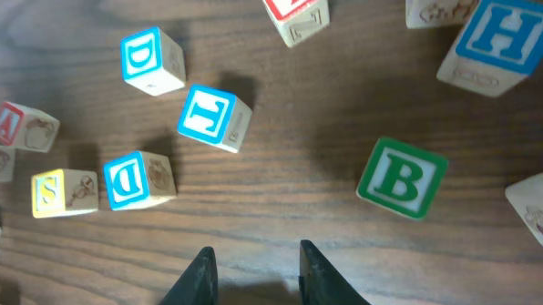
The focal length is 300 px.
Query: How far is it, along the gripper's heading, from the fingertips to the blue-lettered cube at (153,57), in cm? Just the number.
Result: 12.3
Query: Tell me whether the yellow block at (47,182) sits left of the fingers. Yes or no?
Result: yes
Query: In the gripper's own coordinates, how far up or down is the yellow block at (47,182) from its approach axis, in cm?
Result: down 2.6
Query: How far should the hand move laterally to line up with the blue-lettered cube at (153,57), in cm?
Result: left 6.0
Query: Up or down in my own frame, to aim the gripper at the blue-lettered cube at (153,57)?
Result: up
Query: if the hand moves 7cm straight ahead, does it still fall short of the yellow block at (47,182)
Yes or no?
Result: yes
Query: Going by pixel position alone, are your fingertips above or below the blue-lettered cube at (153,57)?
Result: below
